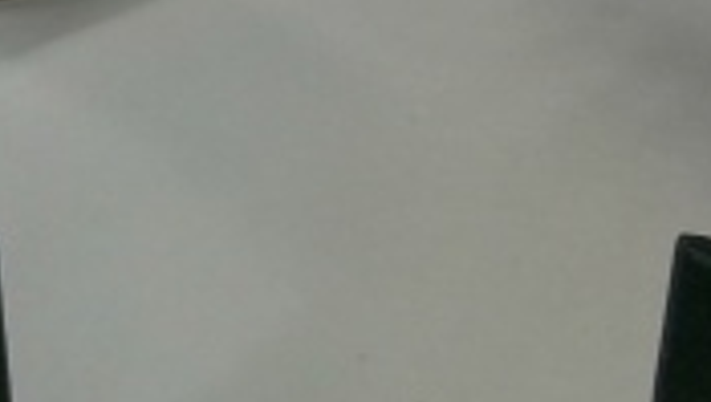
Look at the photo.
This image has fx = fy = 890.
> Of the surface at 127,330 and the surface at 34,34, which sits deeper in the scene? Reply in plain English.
Checking the surface at 127,330 against the surface at 34,34, the farther from the camera turns out to be the surface at 34,34.
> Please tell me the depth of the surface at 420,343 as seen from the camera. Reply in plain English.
The range from the camera to the surface at 420,343 is 20.8 centimeters.
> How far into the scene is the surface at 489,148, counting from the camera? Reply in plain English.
In this image, the depth of the surface at 489,148 is roughly 27.1 centimeters.
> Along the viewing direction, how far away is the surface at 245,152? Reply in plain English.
From the viewpoint of this photo, the surface at 245,152 is 23.8 centimeters away.
